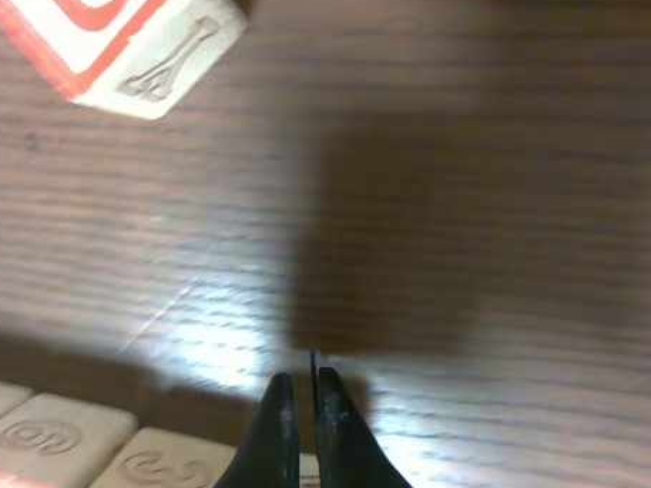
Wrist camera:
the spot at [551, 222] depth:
100 mm.
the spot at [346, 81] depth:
100 mm.
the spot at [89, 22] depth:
72 mm.
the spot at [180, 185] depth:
107 mm.
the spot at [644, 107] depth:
95 mm.
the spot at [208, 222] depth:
108 mm.
